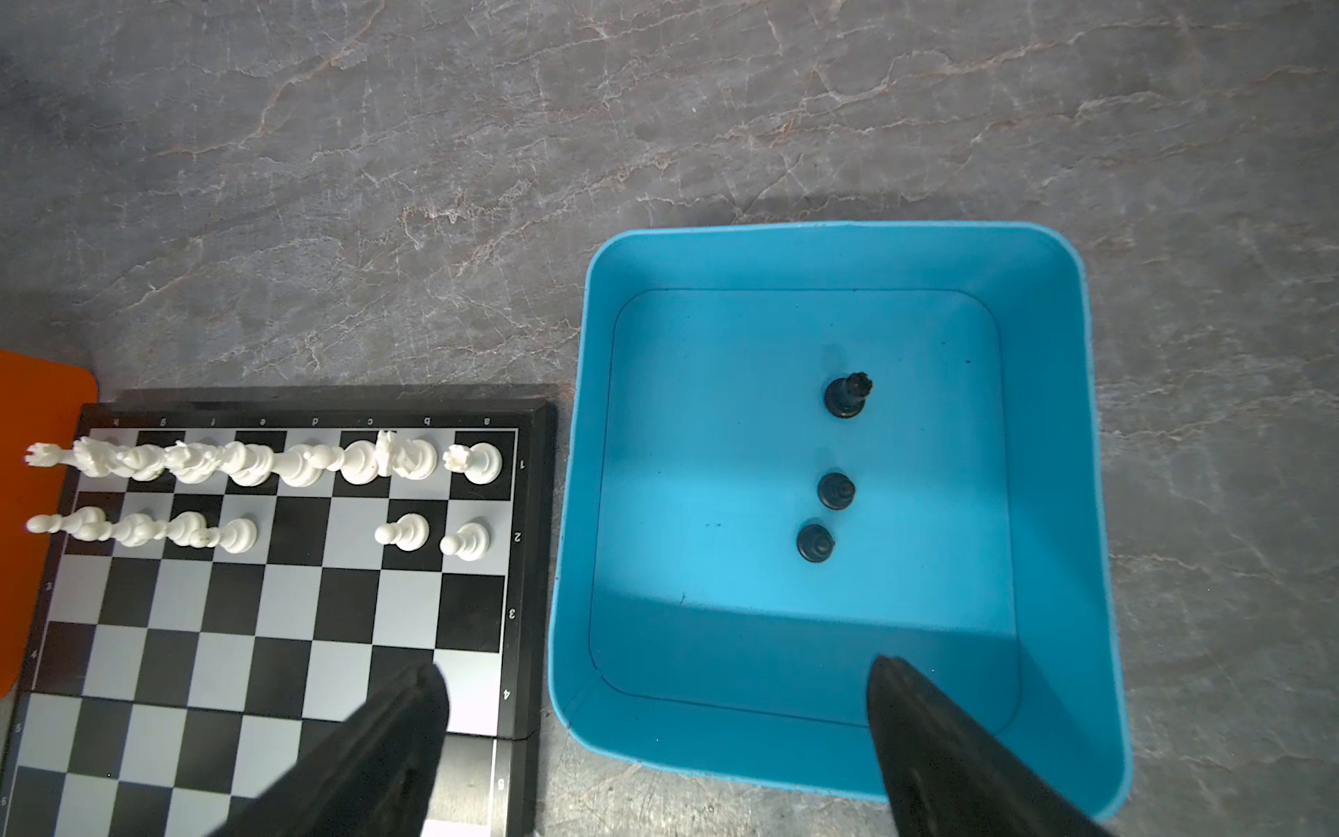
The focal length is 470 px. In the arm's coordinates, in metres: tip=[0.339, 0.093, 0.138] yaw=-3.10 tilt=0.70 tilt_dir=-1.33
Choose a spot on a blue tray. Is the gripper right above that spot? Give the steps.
Blue tray: at (713, 640)
Spot straight below the gripper: (693, 592)
Error right in the picture ≈ 0.009 m
Error up in the picture ≈ -0.018 m
Picture right, in the arm's axes = (cos(yaw), sin(yaw)) = (cos(-3.10), sin(-3.10)) = (-0.999, -0.042)
Picture up, in the arm's axes = (-sin(yaw), cos(yaw)) = (0.042, -0.999)
Move = error right × picture right + error up × picture up = 0.009 × (-0.999, -0.042) + (-0.018) × (0.042, -0.999) = (-0.010, 0.018) m
Goal = tip + move = (0.339, 0.093) + (-0.010, 0.018) = (0.329, 0.111) m
Length of the move = √((-0.010)² + 0.018²) = 0.021 m
Lined up (within 0.02 m)? 0.021 ≥ 0.02, so no
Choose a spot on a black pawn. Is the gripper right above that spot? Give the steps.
Black pawn: at (848, 390)
Spot straight below the gripper: (693, 592)
Error right in the picture ≈ 0.068 m
Error up in the picture ≈ 0.080 m
Picture right, in the arm's axes = (cos(yaw), sin(yaw)) = (cos(-3.10), sin(-3.10)) = (-0.999, -0.042)
Picture up, in the arm's axes = (-sin(yaw), cos(yaw)) = (0.042, -0.999)
Move = error right × picture right + error up × picture up = 0.068 × (-0.999, -0.042) + 0.080 × (0.042, -0.999) = (-0.065, -0.083) m
Goal = tip + move = (0.339, 0.093) + (-0.065, -0.083) = (0.274, 0.010) m
Length of the move = √((-0.065)² + (-0.083)²) = 0.105 m
Lined up (within 0.02 m)? 0.105 ≥ 0.02, so no
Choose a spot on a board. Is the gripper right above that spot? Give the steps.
Board: at (202, 660)
Spot straight below the gripper: (693, 592)
Error right in the picture ≈ -0.238 m
Error up in the picture ≈ -0.031 m
Picture right, in the arm's axes = (cos(yaw), sin(yaw)) = (cos(-3.10), sin(-3.10)) = (-0.999, -0.042)
Picture up, in the arm's axes = (-sin(yaw), cos(yaw)) = (0.042, -0.999)
Move = error right × picture right + error up × picture up = -0.238 × (-0.999, -0.042) + (-0.031) × (0.042, -0.999) = (0.236, 0.041) m
Goal = tip + move = (0.339, 0.093) + (0.236, 0.041) = (0.575, 0.134) m
Length of the move = √(0.236² + 0.041²) = 0.240 m
Lined up (within 0.02 m)? 0.240 ≥ 0.02, so no
